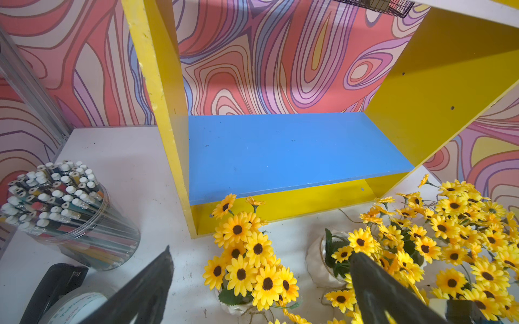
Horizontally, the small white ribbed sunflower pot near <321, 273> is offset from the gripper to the right.
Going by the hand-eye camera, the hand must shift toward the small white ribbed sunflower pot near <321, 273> down.
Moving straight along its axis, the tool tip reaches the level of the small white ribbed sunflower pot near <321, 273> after 14.5 centimeters.
